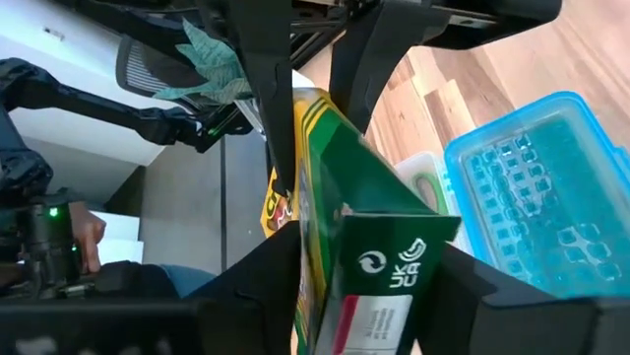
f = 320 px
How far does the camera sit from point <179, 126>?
about 78.7 cm
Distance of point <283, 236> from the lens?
about 8.9 cm
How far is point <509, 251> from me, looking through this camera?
about 32.4 cm
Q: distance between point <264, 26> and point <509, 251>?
about 33.0 cm
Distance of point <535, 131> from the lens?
about 33.3 cm
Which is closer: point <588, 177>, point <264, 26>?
point <264, 26>
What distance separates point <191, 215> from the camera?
about 282.4 cm
